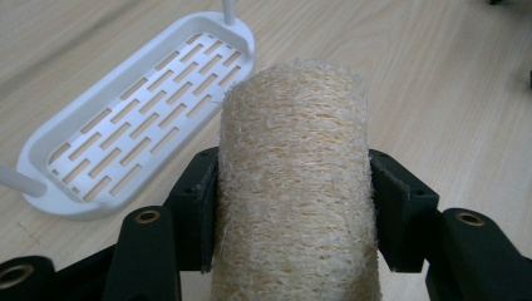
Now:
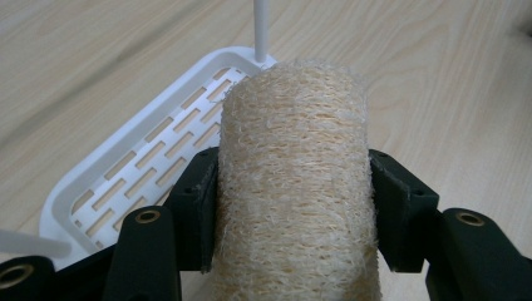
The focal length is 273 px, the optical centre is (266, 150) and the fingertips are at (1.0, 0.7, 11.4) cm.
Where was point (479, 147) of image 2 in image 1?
[436, 102]
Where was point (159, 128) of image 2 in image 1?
[134, 88]
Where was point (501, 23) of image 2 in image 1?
out of view
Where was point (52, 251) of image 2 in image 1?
[28, 187]
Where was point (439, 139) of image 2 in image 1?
[399, 95]
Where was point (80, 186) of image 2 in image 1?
[57, 138]
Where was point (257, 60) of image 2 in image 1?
[227, 24]
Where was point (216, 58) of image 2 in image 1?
[187, 22]
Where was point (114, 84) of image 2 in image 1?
[91, 49]
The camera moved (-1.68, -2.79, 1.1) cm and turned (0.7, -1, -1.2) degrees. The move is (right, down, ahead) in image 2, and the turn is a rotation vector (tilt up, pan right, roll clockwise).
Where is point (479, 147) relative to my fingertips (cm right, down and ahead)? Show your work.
Same point in image 1: (436, 102)
Lens distortion: small
Without the rotation = (436, 102) rotated by (-0.7, 1, 1.2) degrees = (443, 109)
Shift in y = 109 - 147 = -38 px
Pixels from centre = 109 - 150 = -41 px
Depth = (focal length · move down - pixels from centre · move ahead) / shift = (273 · (-2.79) - (-41) · 1.1) / (-38) = (-761.67 - (-45.1)) / (-38) = -716.57 / (-38) = 18.9 cm
Right of the camera ≈ 15.0 cm
Down from the camera ≈ -0.2 cm
From the fingertips = (right, down, depth) - fingertips = (15.0, -0.2, 18.9) - (1.0, 0.7, 11.4) = (14.0, -0.9, 7.5) cm
Would closing now pinch that exact spot? no
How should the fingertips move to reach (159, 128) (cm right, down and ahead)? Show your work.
Same point in image 1: (134, 88)
Lens distortion: small
Without the rotation = (134, 88) rotated by (-0.7, 1, 1.2) degrees = (141, 89)
Shift in y = 89 - 128 = -39 px
Pixels from centre = 89 - 150 = -61 px
Depth = (focal length · move down - pixels from centre · move ahead) / shift = (273 · (-2.79) - (-61) · 1.1) / (-39) = (-761.67 - (-67.1)) / (-39) = -694.57 / (-39) = 17.8 cm
Right of the camera = (x - centre x) · depth / focal length = (159 - 266) · 17.8 / 273 = -7.0 cm
Down from the camera = (y - centre y) · depth / focal length = (128 - 150) · 17.8 / 273 = -1.4 cm
From the fingertips = (right, down, depth) - fingertips = (-7.0, -1.4, 17.8) - (1.0, 0.7, 11.4) = (-8.0, -2.1, 6.4) cm
Would closing now pinch that exact spot? no
